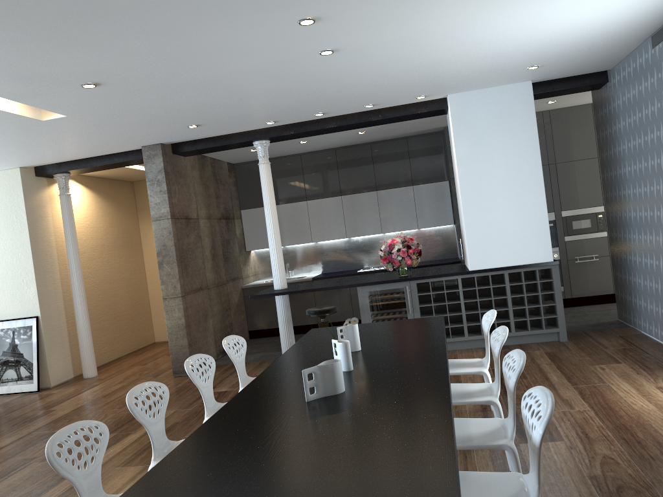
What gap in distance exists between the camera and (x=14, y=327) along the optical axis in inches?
305

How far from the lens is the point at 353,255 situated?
32.8ft

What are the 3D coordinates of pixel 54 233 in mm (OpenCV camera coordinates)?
(-3958, -218, 8210)

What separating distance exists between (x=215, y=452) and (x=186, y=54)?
116 inches

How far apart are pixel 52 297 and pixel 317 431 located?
671 centimetres

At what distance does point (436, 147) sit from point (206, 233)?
12.8 ft

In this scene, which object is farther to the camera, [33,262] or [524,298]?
[33,262]

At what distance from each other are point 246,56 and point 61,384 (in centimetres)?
575

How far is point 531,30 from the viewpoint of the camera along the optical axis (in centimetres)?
465

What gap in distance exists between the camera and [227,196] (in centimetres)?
943

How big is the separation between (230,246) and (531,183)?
4.84 meters

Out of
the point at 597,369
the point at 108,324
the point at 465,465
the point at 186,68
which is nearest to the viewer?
the point at 465,465

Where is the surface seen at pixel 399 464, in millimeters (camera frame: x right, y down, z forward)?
(237, 759, 2013)

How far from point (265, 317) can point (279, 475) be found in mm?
7536

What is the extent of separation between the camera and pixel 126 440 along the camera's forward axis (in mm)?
5053

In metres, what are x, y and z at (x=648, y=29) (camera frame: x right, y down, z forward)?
(2.79, -1.93, 5.06)

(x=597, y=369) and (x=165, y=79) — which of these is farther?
(x=597, y=369)

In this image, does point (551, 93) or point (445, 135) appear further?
point (445, 135)

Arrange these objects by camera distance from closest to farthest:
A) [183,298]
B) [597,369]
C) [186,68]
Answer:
[186,68], [597,369], [183,298]

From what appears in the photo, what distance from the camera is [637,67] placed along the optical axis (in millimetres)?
5689

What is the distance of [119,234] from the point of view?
32.4 feet

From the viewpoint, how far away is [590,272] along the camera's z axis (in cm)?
859

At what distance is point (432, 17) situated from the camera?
13.4 ft
